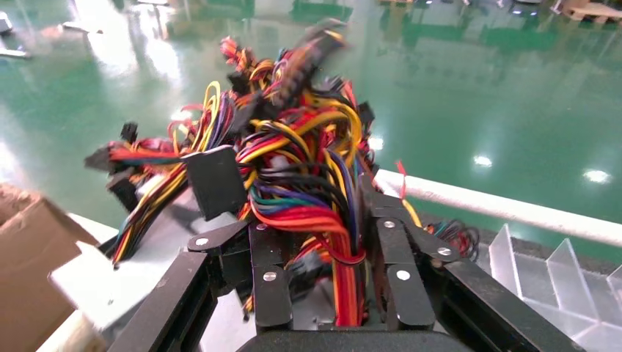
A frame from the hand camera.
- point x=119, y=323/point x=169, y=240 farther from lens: point x=169, y=240
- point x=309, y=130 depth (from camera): 15 cm
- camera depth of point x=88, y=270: 19 cm
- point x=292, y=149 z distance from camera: 14 cm
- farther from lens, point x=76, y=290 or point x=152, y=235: point x=152, y=235
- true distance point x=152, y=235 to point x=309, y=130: 14 cm
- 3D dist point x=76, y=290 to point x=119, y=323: 3 cm
